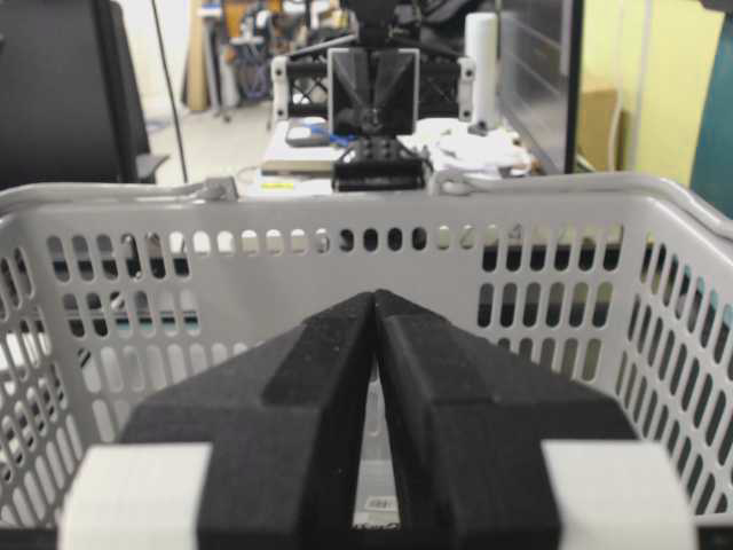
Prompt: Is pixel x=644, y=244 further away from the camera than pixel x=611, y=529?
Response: yes

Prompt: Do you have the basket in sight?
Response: yes

